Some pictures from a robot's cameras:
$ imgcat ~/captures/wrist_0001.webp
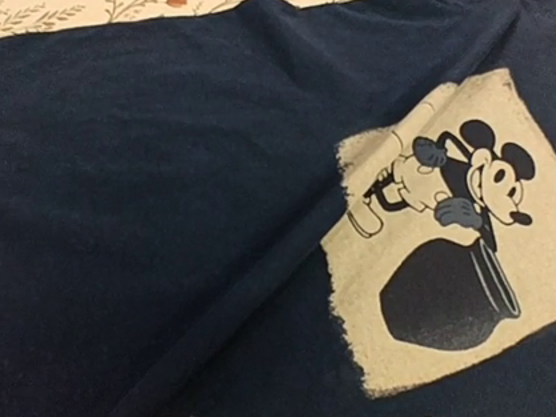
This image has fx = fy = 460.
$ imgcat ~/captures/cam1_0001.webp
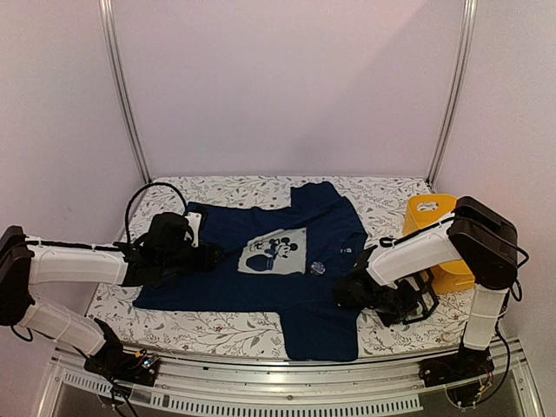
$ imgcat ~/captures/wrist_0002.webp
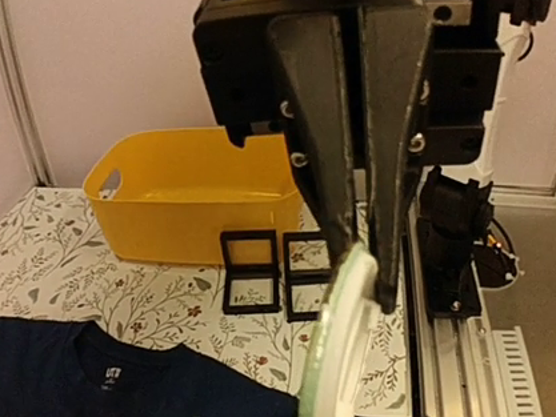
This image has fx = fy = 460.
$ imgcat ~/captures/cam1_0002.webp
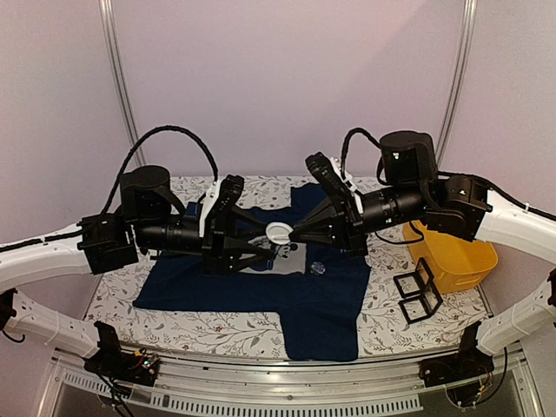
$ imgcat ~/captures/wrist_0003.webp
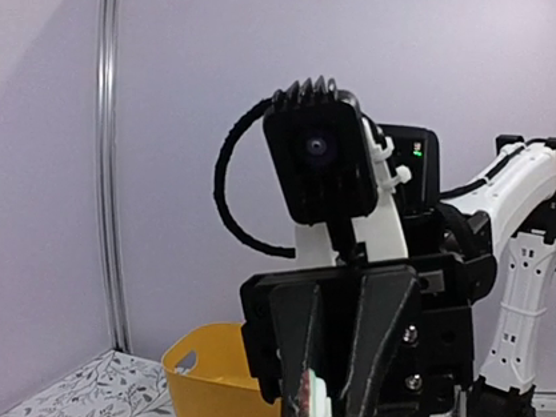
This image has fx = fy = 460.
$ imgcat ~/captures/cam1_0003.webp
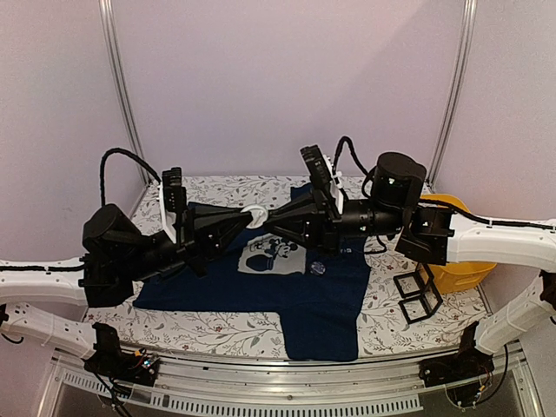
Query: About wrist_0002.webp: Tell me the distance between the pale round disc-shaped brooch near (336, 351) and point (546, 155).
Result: 77 centimetres
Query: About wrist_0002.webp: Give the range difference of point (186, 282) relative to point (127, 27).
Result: -10 centimetres
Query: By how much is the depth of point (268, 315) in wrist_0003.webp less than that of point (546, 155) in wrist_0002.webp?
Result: 50 centimetres
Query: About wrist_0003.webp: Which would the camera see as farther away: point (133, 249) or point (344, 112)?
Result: point (133, 249)
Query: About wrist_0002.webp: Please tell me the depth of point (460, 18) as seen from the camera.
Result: 13 centimetres
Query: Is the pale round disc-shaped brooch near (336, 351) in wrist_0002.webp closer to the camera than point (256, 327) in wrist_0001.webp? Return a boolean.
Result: true
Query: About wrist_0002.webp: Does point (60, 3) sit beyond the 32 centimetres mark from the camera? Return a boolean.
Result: true
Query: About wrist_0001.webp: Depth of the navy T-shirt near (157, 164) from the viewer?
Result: 23 centimetres
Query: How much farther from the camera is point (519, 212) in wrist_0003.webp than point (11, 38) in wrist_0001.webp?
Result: 10 centimetres
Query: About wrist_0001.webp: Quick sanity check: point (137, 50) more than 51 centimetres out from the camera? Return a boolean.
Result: false
